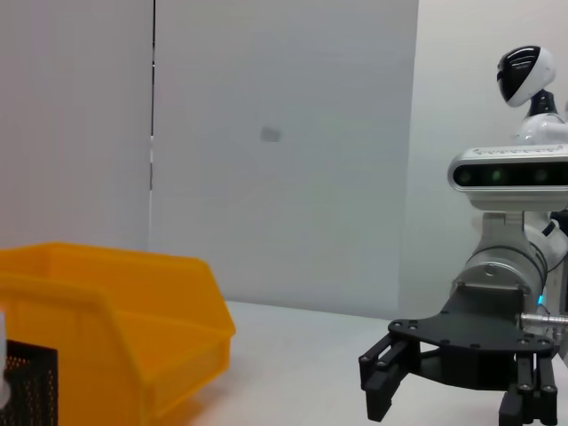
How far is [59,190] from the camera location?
666 mm

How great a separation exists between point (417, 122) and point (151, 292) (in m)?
2.10

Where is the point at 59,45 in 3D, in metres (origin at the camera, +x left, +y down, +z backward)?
(0.261, -0.203, -0.651)

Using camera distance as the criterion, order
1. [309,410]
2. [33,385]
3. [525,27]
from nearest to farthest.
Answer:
1. [33,385]
2. [309,410]
3. [525,27]

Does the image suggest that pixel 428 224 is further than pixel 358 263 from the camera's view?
Yes

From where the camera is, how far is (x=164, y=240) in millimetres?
868

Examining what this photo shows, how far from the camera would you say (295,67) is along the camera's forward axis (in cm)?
80.4

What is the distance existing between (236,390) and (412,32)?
547 mm

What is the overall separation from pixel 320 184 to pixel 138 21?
36.6cm

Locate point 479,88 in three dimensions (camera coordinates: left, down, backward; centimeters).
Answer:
(-87.2, -55.0, -235.8)

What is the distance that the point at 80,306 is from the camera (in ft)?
1.26

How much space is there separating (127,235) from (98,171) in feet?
0.40

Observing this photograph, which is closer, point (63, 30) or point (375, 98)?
point (63, 30)

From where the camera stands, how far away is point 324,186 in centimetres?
80.4

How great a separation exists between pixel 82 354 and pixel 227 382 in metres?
0.18

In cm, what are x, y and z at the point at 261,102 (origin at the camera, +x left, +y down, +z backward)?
(2.5, -17.1, -81.9)

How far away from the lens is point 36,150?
2.052 feet

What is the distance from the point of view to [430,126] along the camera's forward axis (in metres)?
2.41

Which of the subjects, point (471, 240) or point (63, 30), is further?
point (471, 240)

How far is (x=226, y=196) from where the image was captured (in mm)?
840

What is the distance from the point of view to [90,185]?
725mm

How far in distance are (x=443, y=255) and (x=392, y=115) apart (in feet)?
5.87

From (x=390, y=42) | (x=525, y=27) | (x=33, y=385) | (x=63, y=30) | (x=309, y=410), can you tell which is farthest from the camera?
(x=525, y=27)
